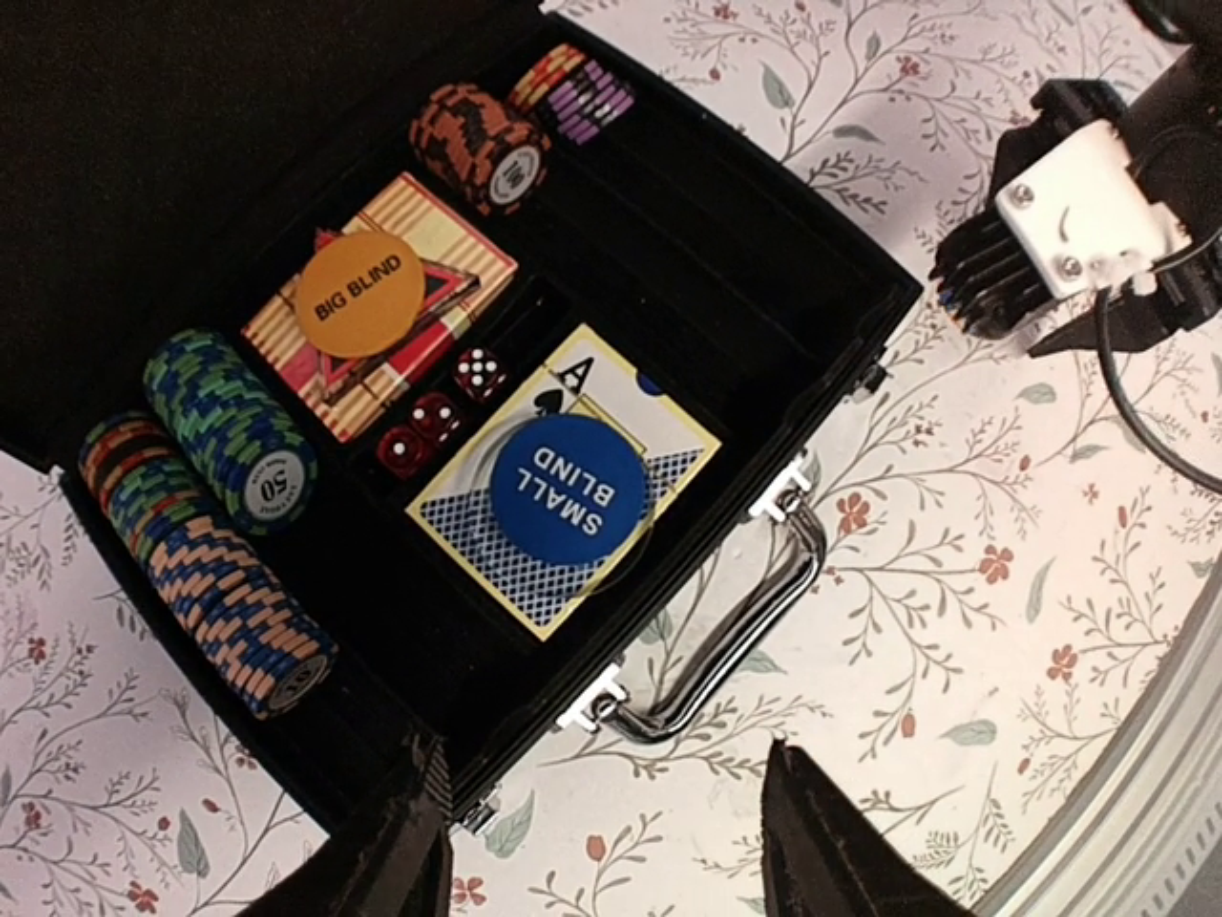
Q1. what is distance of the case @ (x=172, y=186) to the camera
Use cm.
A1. 19.0cm.

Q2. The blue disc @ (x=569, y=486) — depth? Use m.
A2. 0.202m.

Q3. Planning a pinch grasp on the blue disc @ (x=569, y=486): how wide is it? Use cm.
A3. 4.8cm.

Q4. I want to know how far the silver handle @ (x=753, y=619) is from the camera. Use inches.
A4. 8.9in.

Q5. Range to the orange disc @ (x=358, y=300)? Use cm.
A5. 21.0cm.

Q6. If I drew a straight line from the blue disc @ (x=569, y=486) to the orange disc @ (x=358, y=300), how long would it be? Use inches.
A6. 3.8in.

